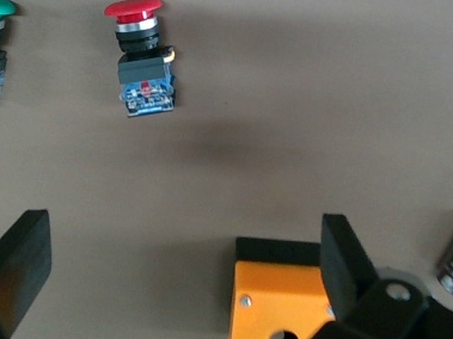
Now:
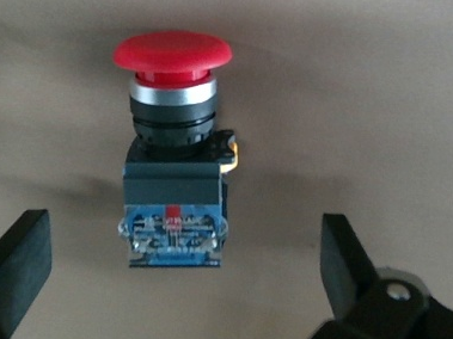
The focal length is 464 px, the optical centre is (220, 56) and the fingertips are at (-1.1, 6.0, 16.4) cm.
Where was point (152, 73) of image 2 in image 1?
[123, 16]
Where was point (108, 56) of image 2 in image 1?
[102, 15]
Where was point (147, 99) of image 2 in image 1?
[123, 30]
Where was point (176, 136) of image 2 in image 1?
[140, 46]
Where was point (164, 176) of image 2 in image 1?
[137, 67]
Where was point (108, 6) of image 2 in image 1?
out of view
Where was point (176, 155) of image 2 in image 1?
[142, 56]
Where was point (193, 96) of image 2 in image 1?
[144, 25]
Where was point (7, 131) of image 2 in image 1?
[55, 66]
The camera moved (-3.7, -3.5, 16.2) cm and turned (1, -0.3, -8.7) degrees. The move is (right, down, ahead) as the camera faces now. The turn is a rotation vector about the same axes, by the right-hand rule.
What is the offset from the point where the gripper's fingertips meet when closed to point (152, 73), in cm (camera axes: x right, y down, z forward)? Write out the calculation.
Match in image 1: (123, 16)
Lens distortion: small
Corrected for the turn = (123, 16) rotated by (-1, 0.3, 8.7) degrees = (132, 10)
Parallax in y = 10 - 73 = -63 px
Pixels from centre = 10 - 56 = -46 px
Depth = (focal length * move down - pixels from centre * move ahead) / parallax = (464 * (-3.5) - (-46) * 16.2) / (-63) = (-1624 - (-745.2)) / (-63) = -878.8 / (-63) = 13.9 cm
Right of the camera = (x - centre x) * depth / focal length = (152 - 220) * 13.9 / 464 = -2.0 cm
Down from the camera = (y - centre y) * depth / focal length = (73 - 56) * 13.9 / 464 = 0.5 cm
From the fingertips = (right, down, depth) - fingertips = (-2.0, 0.5, 13.9) - (-1.1, 6.0, 16.4) = (-0.9, -5.5, -2.5) cm
Between the fingers? no
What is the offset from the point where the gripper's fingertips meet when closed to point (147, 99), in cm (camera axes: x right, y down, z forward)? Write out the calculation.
Match in image 1: (123, 30)
Lens distortion: small
Corrected for the turn = (123, 30) rotated by (-1, 0.3, 8.7) degrees = (130, 24)
Parallax in y = 24 - 99 = -75 px
Pixels from centre = 24 - 56 = -32 px
Depth = (focal length * move down - pixels from centre * move ahead) / parallax = (464 * (-3.5) - (-32) * 16.2) / (-75) = (-1624 - (-518.4)) / (-75) = -1105.6 / (-75) = 14.7 cm
Right of the camera = (x - centre x) * depth / focal length = (147 - 220) * 14.7 / 464 = -2.3 cm
Down from the camera = (y - centre y) * depth / focal length = (99 - 56) * 14.7 / 464 = 1.4 cm
From the fingertips = (right, down, depth) - fingertips = (-2.3, 1.4, 14.7) - (-1.1, 6.0, 16.4) = (-1.2, -4.6, -1.7) cm
Between the fingers? no
